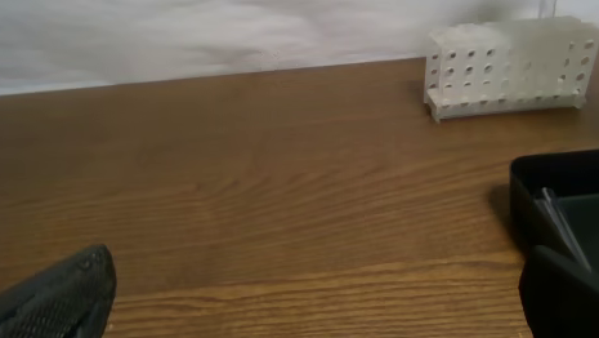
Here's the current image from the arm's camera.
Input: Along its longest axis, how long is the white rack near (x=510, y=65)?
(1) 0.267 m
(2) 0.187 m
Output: (2)
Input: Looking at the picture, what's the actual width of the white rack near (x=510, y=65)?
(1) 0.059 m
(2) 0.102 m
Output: (2)
